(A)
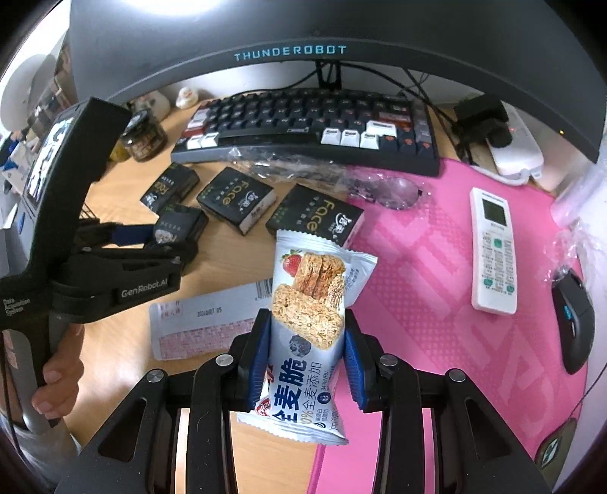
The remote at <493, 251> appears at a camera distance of 14 centimetres.
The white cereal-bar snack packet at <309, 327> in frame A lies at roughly 10 centimetres from the camera.
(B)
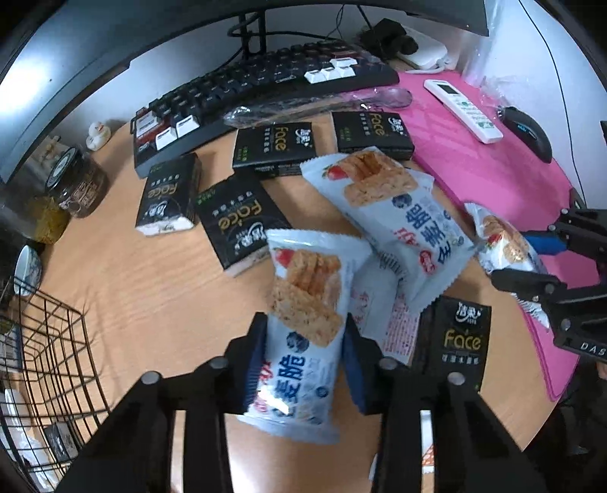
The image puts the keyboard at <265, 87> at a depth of 18 centimetres.
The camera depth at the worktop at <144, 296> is 14 centimetres.
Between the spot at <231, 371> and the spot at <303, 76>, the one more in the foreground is the spot at <231, 371>.
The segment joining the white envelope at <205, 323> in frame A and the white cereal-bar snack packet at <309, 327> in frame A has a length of 10 centimetres.
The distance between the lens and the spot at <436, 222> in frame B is 10 centimetres.
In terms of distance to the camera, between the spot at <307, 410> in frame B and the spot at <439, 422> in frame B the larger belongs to the spot at <307, 410> in frame B.
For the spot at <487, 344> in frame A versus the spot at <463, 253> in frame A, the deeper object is the spot at <463, 253> in frame A.
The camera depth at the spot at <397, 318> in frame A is 15 centimetres.
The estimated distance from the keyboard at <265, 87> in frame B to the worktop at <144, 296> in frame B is 22 centimetres.
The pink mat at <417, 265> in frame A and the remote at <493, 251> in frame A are 7 centimetres apart.
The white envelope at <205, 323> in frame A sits 16 centimetres from the camera.
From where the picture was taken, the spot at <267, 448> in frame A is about 13 centimetres away.
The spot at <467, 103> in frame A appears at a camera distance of 21 centimetres.
